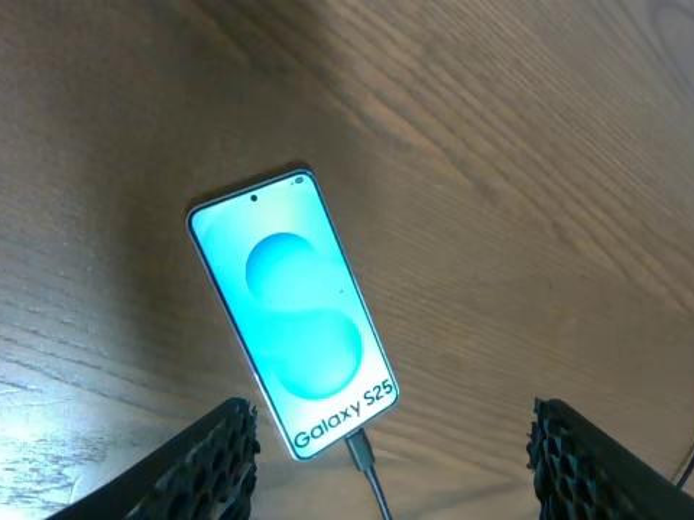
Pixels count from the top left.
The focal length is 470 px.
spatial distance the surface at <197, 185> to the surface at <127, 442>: 0.125 m
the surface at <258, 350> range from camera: 0.244 m
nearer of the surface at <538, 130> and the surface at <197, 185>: the surface at <197, 185>
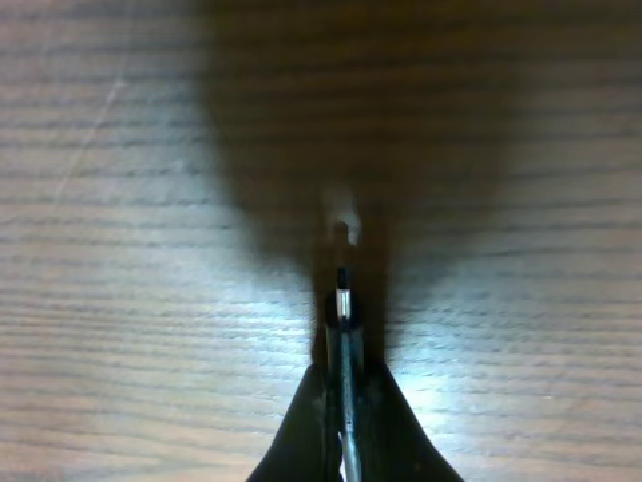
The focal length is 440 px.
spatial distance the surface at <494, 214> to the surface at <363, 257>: 0.023 m
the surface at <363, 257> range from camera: 0.077 m
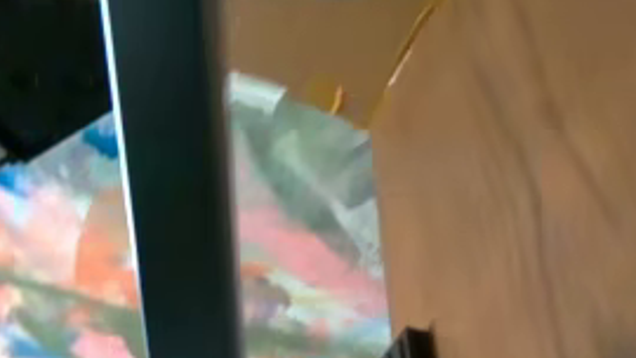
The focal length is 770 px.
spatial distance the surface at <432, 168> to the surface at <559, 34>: 0.185 m
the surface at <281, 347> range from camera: 1.213 m
